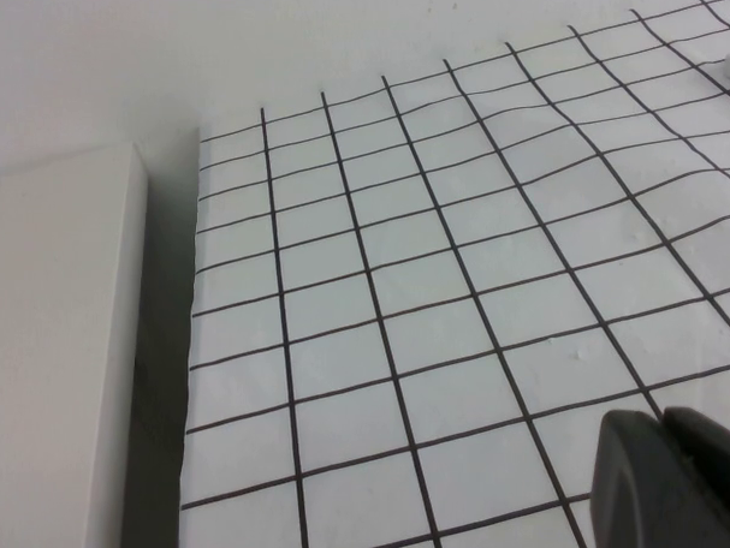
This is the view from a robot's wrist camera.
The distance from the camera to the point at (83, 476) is 0.335 meters.
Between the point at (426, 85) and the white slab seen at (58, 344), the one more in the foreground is the white slab seen at (58, 344).
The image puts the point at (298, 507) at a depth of 0.295 meters.
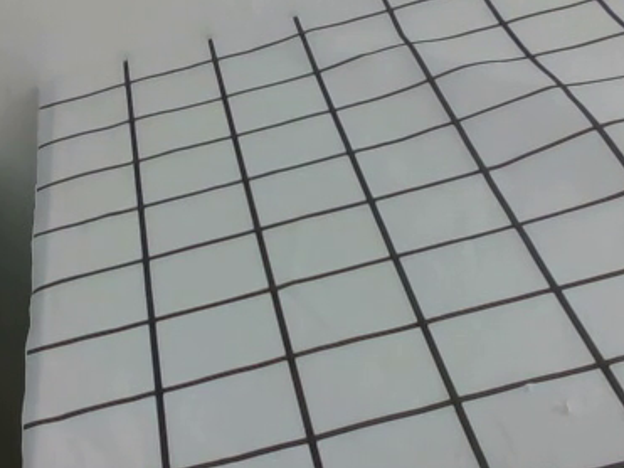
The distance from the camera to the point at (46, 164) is 0.524 meters.
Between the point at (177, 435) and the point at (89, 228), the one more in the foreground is the point at (177, 435).
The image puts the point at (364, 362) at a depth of 0.358 meters.
